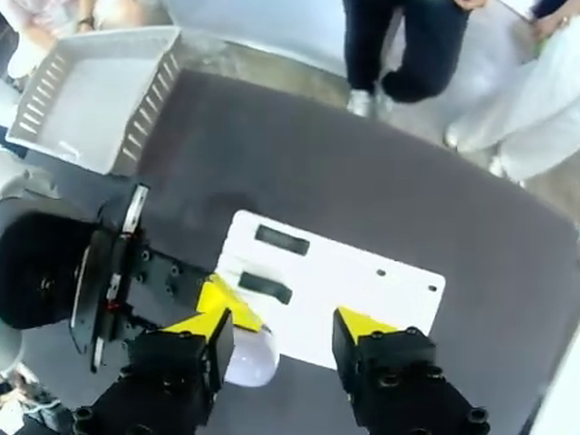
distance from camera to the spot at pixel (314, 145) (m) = 0.36
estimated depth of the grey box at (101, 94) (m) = 0.38
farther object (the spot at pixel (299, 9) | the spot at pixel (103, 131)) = spot at pixel (299, 9)
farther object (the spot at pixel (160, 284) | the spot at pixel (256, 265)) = spot at pixel (256, 265)
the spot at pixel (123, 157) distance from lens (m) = 0.31
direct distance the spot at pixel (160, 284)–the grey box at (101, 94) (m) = 0.44
